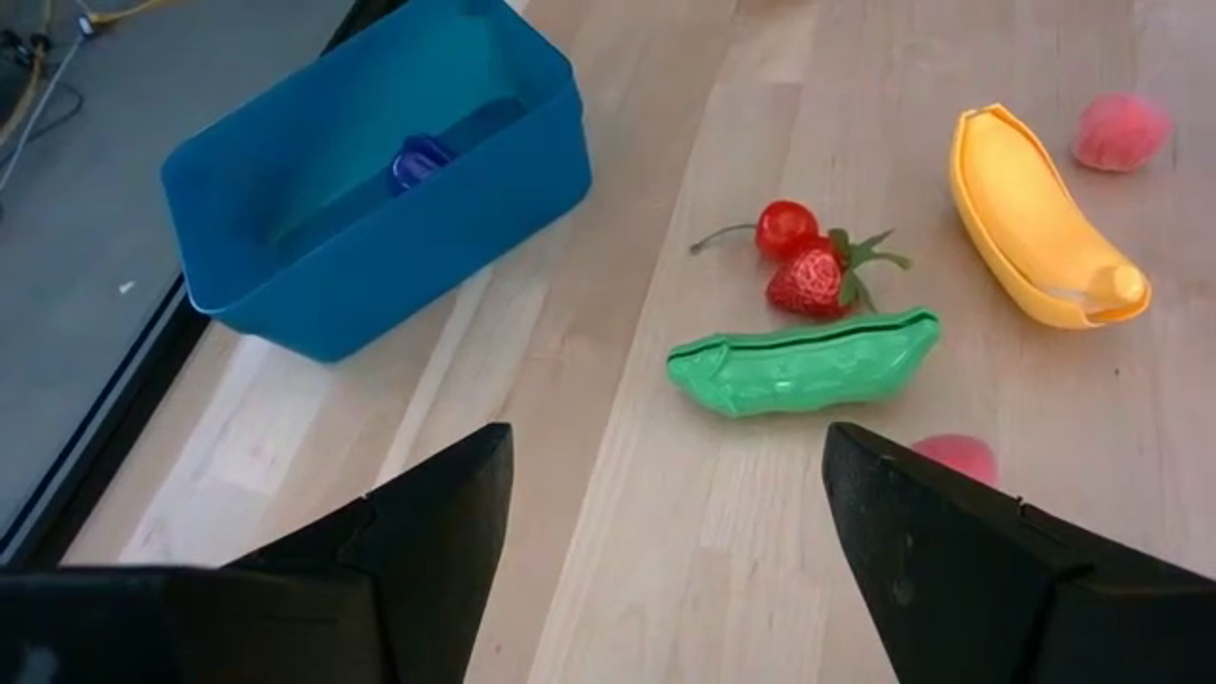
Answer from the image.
To carry the small pink-red toy fruit at pixel [1125, 122] over to the small strawberry at pixel [817, 287], should the arm head toward the left side of the frame?
=> yes
In a NumPy image array indexed as img[row, col] with row 0 at the top, is the row index of the small pink-red toy fruit at pixel [1125, 122] smaller than that of the banana?
=> yes
With pixel columns counted from the left edge, is the centre column minus the green pea pod's column positive or negative?
=> negative
If something struck the small strawberry at pixel [817, 287] on its right as seen in the photo, would the small strawberry at pixel [817, 287] move toward the middle or the edge of the frame?
=> the middle
Which way in the image should the small pink-red toy fruit at pixel [1125, 122] be dragged so it ends up nearer the green pea pod, left or right?
=> left
